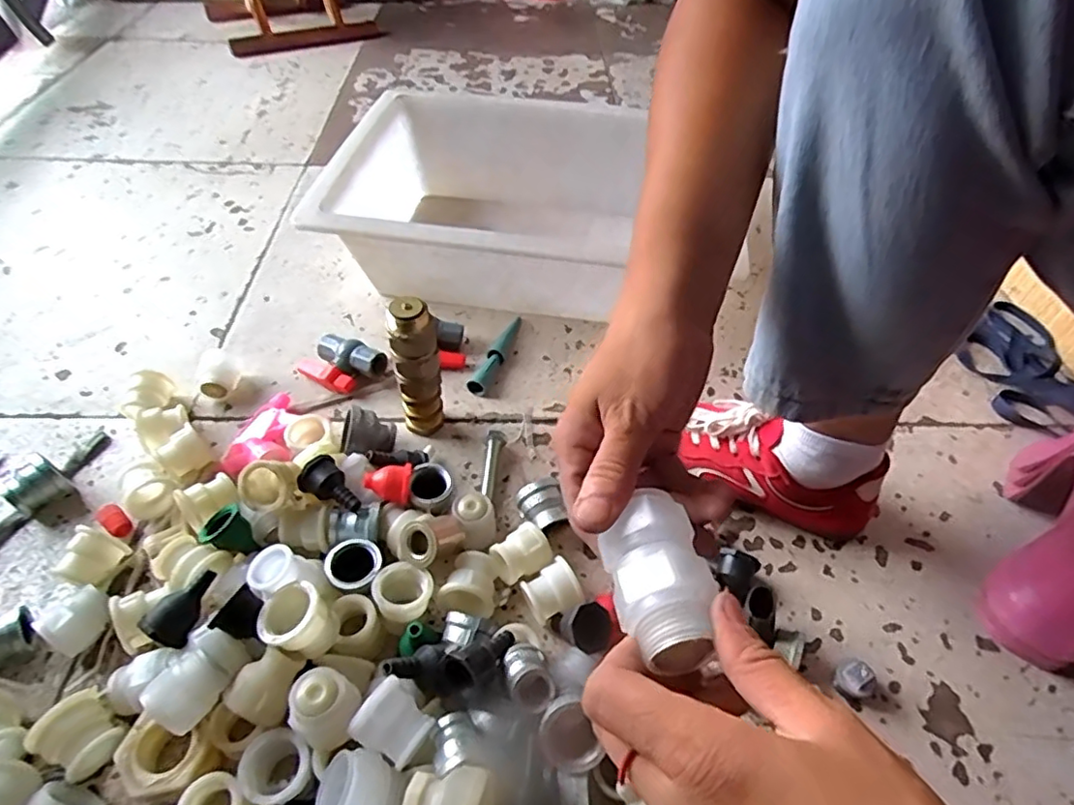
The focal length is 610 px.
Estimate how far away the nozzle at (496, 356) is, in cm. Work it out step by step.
Edge pixels: (521, 318), (472, 394)
Real size ≈ 9.7 cm
Size in the image = sqrt((521 - 472)^2 + (394 - 318)^2) = 90 px
Depth = focal length * real size / size in the image = 610 * 9.7 / 90 = 65.7 cm
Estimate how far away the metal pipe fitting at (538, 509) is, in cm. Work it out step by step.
Edge pixels: (527, 483), (547, 534)
Real size ≈ 4.6 cm
Size in the image = sqrt((547 - 527)^2 + (534 - 483)^2) = 55 px
Depth = focal length * real size / size in the image = 610 * 4.6 / 55 = 51.0 cm
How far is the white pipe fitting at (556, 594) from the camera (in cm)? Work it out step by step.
Edge pixels: (527, 604), (577, 578)
Real size ≈ 4.3 cm
Size in the image = sqrt((577 - 527)^2 + (604 - 578)^2) = 56 px
Depth = focal length * real size / size in the image = 610 * 4.3 / 56 = 46.8 cm
